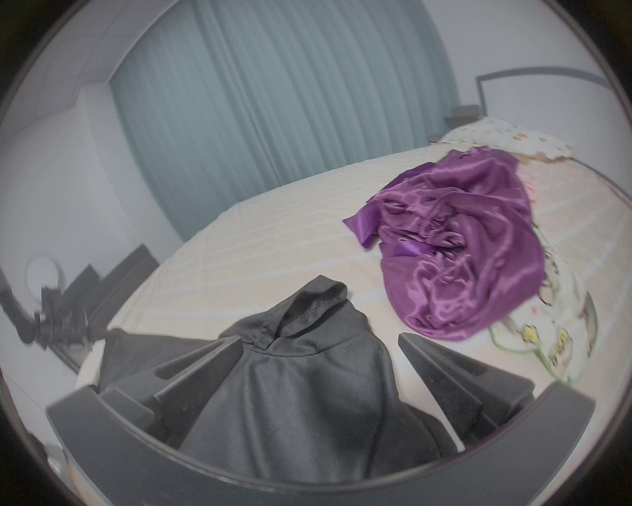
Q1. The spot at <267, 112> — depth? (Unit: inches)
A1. 43.2 inches

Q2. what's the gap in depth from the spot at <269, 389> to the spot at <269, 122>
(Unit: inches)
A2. 40.1 inches

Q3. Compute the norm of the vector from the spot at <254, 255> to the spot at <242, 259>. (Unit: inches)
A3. 1.3 inches

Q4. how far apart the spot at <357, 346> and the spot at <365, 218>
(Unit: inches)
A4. 6.5 inches

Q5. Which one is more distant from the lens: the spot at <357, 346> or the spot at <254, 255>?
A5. the spot at <254, 255>

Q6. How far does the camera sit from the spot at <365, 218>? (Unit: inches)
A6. 9.1 inches

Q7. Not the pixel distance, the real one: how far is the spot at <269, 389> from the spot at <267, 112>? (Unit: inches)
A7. 63.4 inches

